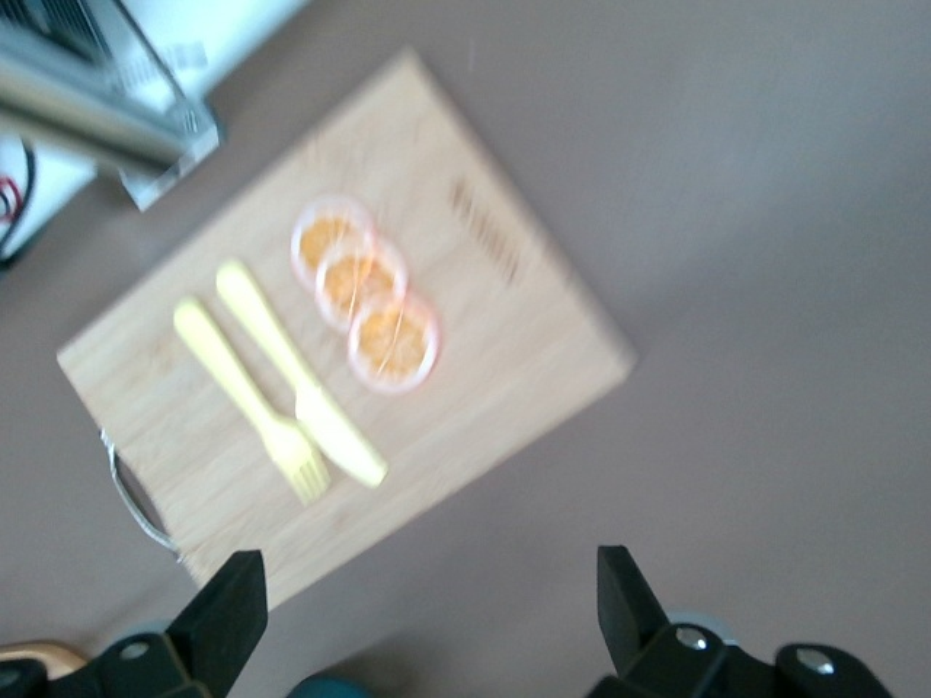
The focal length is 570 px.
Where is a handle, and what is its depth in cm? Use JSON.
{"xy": [195, 327], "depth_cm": 37.2}
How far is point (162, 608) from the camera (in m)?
0.405
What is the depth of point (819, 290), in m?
0.323
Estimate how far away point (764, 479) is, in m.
0.335
